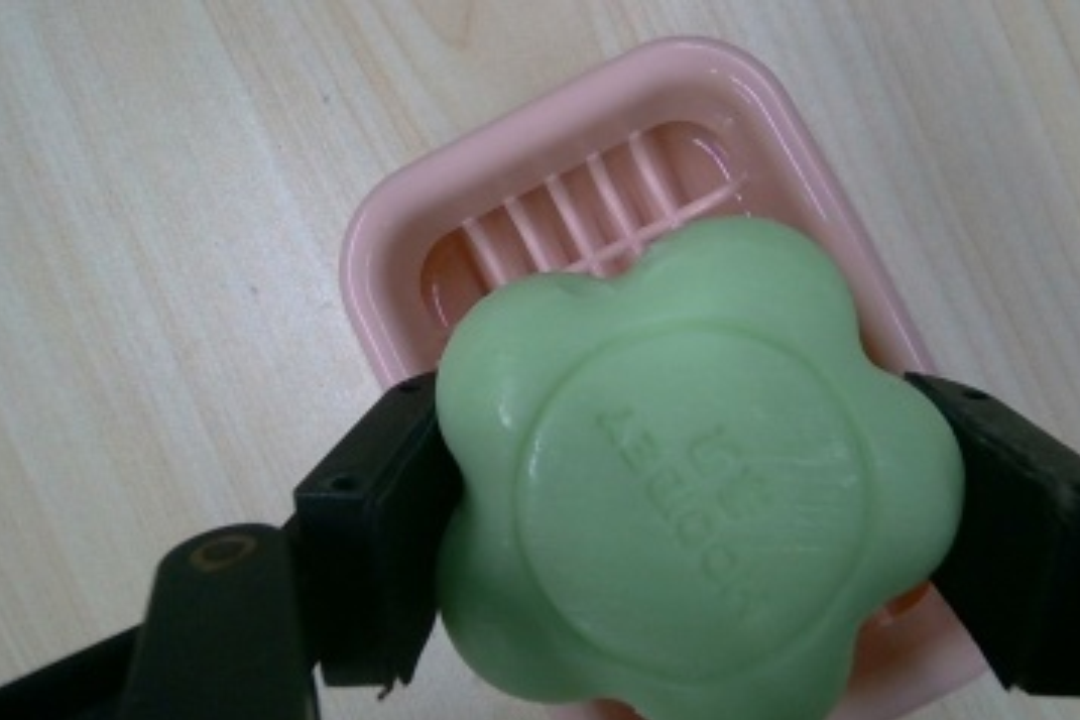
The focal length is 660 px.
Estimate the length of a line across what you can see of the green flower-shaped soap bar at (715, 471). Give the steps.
Physical span ≈ 5.6 cm
Opposite edges: (464, 471), (960, 471)
Apparent span = 960 - 464 = 496 px
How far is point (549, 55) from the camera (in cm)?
14.1
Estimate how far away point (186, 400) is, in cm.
14.3
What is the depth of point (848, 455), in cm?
6.9
